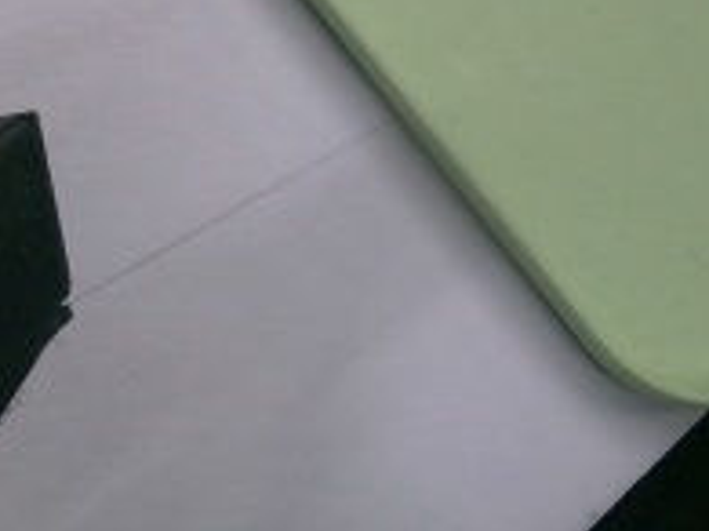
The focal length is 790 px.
> Depth to the point at (398, 216), please.
[1] 11.8 centimeters
[2] 19.9 centimeters
2
> Tell me how far into the scene the point at (383, 96) sits, measured from the camera.
[1] 21.1 centimeters
[2] 11.1 centimeters
1
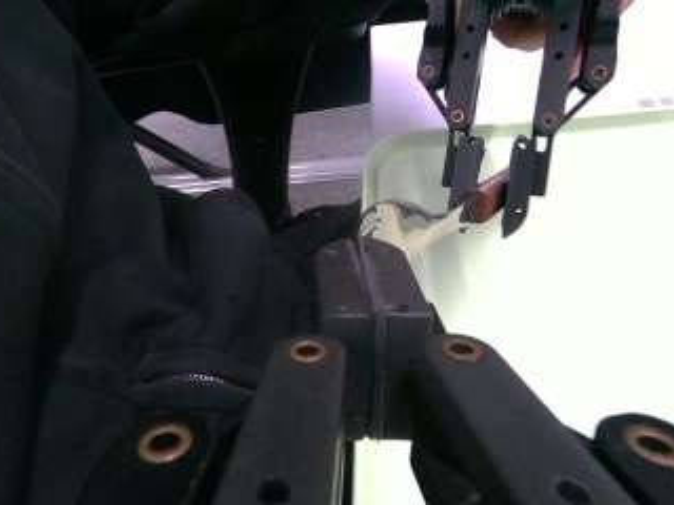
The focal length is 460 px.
> Depth to the point at (146, 407), please.
[1] 9.7 centimeters
[2] 38.9 centimeters
[3] 19.4 centimeters
3
> Tell me how far into the scene the point at (565, 390) sits, measured from the camera.
[1] 20.9 centimeters
[2] 12.2 centimeters
1
